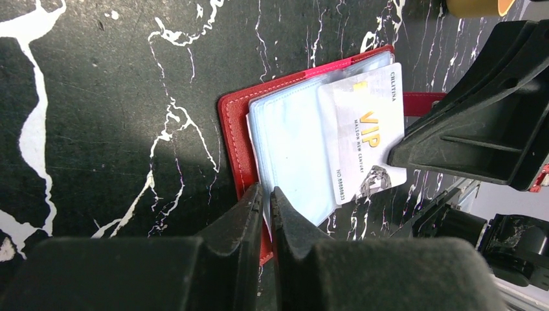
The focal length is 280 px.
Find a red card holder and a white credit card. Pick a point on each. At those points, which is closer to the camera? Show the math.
Red card holder: pixel (233, 109), depth ≈ 12.9 cm
White credit card: pixel (359, 100), depth ≈ 17.0 cm
Comparison: 12.9 < 17.0
Closer to the camera: red card holder
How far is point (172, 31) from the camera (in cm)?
10.5
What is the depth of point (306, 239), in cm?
7.9
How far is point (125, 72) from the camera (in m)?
0.098
